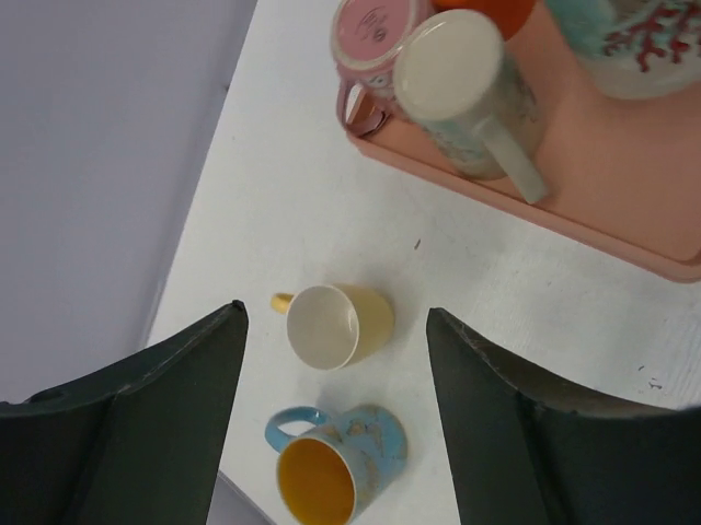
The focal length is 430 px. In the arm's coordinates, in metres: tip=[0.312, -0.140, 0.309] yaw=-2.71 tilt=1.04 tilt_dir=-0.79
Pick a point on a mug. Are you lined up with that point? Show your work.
Mug: pixel (334, 467)
Where the gripper would land, going straight down: (505, 304)
Gap right in the image ≈ -0.170 m
Gap up in the image ≈ -0.176 m
Image right, in the arm's axes = (cos(yaw), sin(yaw)) = (cos(-2.71), sin(-2.71)) = (-0.908, -0.418)
Image up, in the arm's axes = (-sin(yaw), cos(yaw)) = (0.418, -0.908)
Move = gap right × image right + gap up × image up = -0.170 × (-0.908, -0.418) + (-0.176) × (0.418, -0.908) = (0.081, 0.231) m
Target = tip + move = (0.312, -0.140) + (0.081, 0.231) = (0.393, 0.091) m
Distance to move = √(0.081² + 0.231²) = 0.245 m
Lined up (within 0.02 m)? 0.245 ≥ 0.02, so no
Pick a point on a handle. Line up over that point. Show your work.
Handle: pixel (490, 130)
Where the gripper would land, going straight down: (505, 304)
Gap right in the image ≈ 0.015 m (as if seen from straight overhead; perspective puts the point's pixel left of the landing spot)
Gap up in the image ≈ 0.123 m
Image right, in the arm's axes = (cos(yaw), sin(yaw)) = (cos(-2.71), sin(-2.71)) = (-0.908, -0.418)
Image up, in the arm's axes = (-sin(yaw), cos(yaw)) = (0.418, -0.908)
Move = gap right × image right + gap up × image up = 0.015 × (-0.908, -0.418) + 0.123 × (0.418, -0.908) = (0.038, -0.118) m
Target = tip + move = (0.312, -0.140) + (0.038, -0.118) = (0.350, -0.258) m
Distance to move = √(0.038² + (-0.118)²) = 0.124 m
Lined up before moving (within 0.02 m)? 0.124 ≥ 0.02, so no
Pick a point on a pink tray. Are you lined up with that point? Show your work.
Pink tray: pixel (619, 163)
Where the gripper would land, going straight down: (505, 304)
Gap right in the image ≈ 0.094 m
Gap up in the image ≈ 0.118 m
Image right, in the arm's axes = (cos(yaw), sin(yaw)) = (cos(-2.71), sin(-2.71)) = (-0.908, -0.418)
Image up, in the arm's axes = (-sin(yaw), cos(yaw)) = (0.418, -0.908)
Move = gap right × image right + gap up × image up = 0.094 × (-0.908, -0.418) + 0.118 × (0.418, -0.908) = (-0.036, -0.146) m
Target = tip + move = (0.312, -0.140) + (-0.036, -0.146) = (0.276, -0.286) m
Distance to move = √((-0.036)² + (-0.146)²) = 0.150 m
Lined up (within 0.02 m)? 0.150 ≥ 0.02, so no
